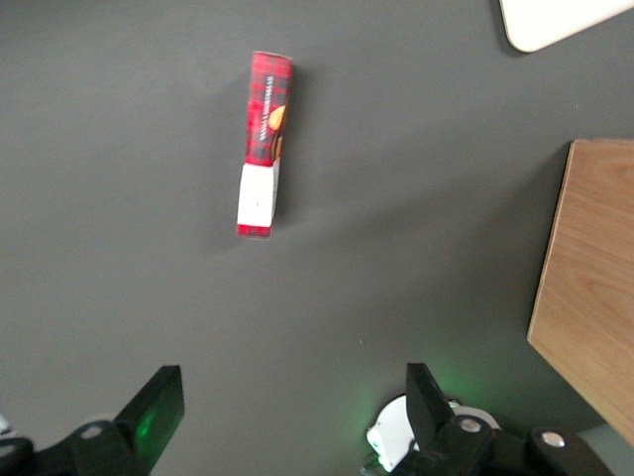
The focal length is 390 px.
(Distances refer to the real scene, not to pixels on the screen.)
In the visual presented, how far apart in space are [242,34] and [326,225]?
28.3cm

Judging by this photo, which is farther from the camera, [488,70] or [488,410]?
[488,410]

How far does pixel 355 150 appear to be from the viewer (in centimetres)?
55.3

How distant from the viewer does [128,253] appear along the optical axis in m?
0.58

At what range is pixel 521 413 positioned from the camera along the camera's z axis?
0.75 metres

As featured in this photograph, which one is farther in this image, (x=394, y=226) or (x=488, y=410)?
(x=488, y=410)

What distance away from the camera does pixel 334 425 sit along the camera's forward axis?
2.389ft

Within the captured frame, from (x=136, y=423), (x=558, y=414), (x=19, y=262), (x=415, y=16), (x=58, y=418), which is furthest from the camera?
(x=558, y=414)

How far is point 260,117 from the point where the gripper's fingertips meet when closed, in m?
0.34

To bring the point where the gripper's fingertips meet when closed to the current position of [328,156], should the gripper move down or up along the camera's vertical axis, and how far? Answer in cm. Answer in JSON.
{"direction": "up", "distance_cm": 17.7}

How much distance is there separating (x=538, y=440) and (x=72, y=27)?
61.3 cm

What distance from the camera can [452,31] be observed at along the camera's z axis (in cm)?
50.8

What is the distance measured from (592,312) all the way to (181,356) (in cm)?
63.3

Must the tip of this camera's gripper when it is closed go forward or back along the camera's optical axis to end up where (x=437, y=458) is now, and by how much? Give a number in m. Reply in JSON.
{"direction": "back", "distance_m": 0.078}

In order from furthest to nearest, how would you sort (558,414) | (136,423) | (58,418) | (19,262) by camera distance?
(558,414), (58,418), (19,262), (136,423)

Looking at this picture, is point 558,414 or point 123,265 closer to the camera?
point 123,265

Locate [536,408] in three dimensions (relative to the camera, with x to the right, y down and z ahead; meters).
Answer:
(0.426, 0.324, 0.750)

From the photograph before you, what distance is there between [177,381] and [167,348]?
1.818ft

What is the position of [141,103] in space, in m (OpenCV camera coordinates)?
(-0.239, -0.186, 0.510)

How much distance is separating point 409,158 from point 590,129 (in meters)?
0.28

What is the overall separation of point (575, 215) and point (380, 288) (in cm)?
30.6

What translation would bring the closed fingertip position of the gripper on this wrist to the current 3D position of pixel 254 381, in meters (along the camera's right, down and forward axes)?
(-0.104, 0.192, 0.516)

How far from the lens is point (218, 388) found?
0.68m

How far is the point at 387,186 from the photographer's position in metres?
0.57

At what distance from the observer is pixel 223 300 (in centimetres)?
62.1

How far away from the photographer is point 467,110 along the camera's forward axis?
0.55 metres

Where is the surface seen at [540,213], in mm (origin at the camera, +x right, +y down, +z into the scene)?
(351, -47, 608)
